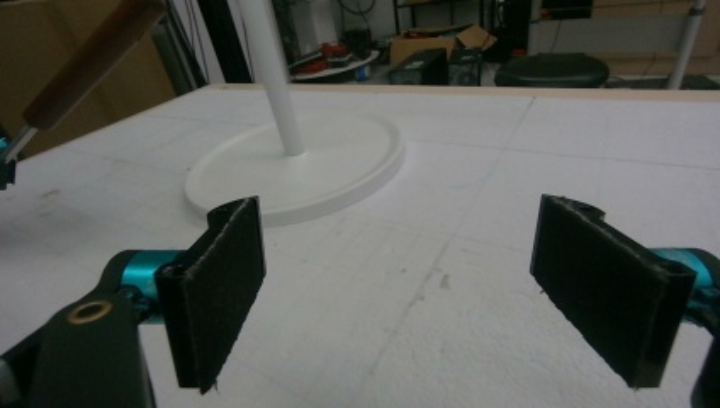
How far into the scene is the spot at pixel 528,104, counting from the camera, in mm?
391
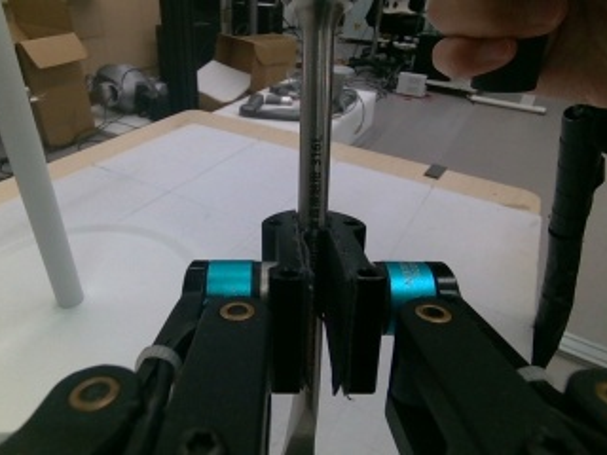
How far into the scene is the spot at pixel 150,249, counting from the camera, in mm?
352
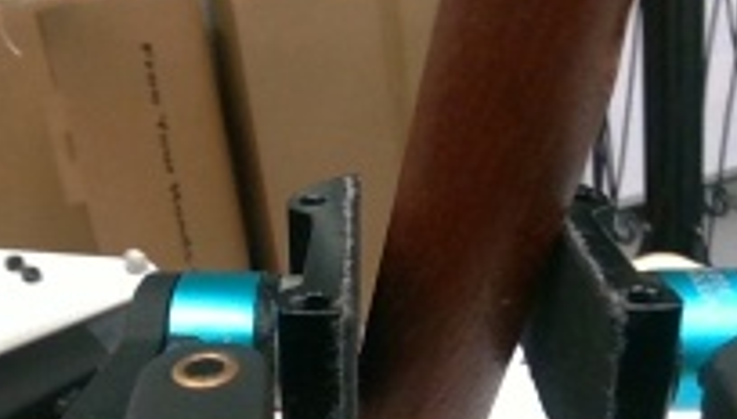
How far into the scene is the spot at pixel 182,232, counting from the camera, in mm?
1644
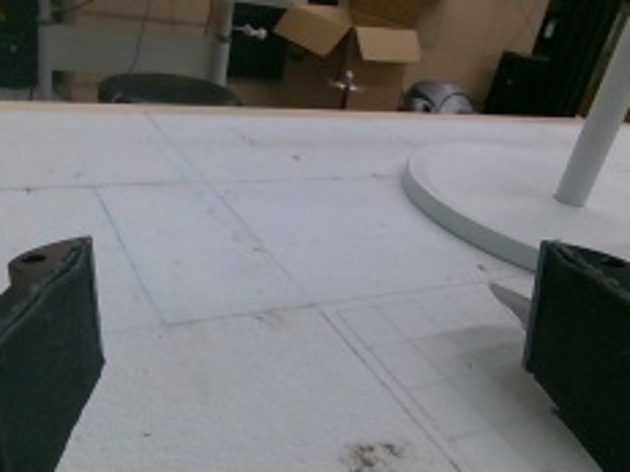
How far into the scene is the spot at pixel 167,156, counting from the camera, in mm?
367
